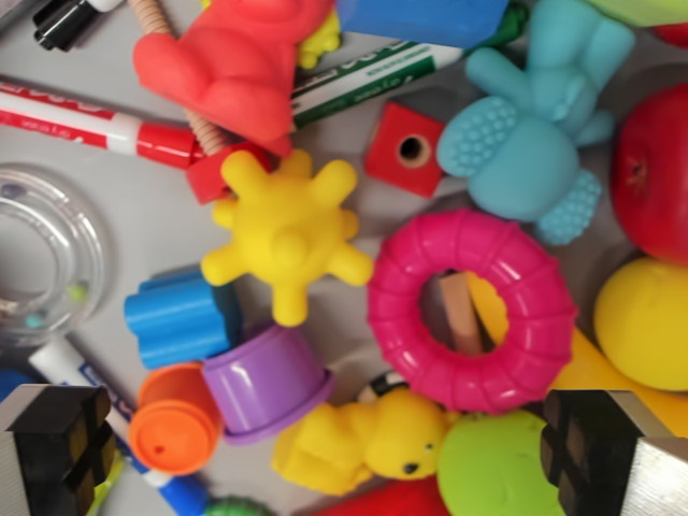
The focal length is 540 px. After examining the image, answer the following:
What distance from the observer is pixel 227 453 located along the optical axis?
0.302m

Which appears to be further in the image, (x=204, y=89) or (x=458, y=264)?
(x=458, y=264)

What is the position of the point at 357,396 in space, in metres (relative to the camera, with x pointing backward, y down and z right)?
(-0.294, 0.074, 0.002)

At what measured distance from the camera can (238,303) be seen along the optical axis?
0.904ft

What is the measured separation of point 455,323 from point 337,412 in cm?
7.3

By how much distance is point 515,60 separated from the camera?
24.2cm

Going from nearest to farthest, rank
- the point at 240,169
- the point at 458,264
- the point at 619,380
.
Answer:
the point at 240,169 → the point at 458,264 → the point at 619,380

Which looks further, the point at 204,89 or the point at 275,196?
the point at 275,196

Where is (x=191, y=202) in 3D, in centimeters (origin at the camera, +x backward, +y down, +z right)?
(-26.2, -2.7, -7.7)

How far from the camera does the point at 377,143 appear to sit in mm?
226

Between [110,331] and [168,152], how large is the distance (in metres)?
0.103

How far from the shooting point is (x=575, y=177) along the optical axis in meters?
0.227

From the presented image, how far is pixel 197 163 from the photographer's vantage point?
0.754 feet

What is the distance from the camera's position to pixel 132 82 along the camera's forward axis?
0.803 ft

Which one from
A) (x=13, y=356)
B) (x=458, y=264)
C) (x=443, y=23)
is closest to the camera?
(x=443, y=23)

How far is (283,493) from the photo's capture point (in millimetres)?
311

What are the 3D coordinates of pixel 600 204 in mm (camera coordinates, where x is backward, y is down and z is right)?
(-264, -26, 119)

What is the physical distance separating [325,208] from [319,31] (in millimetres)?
72

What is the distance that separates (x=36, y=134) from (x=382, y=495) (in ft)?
0.810

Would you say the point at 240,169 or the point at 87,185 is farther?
the point at 87,185

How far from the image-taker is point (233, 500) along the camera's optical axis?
30.9 cm

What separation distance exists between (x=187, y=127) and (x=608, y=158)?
7.68 inches

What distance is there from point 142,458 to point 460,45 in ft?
0.764
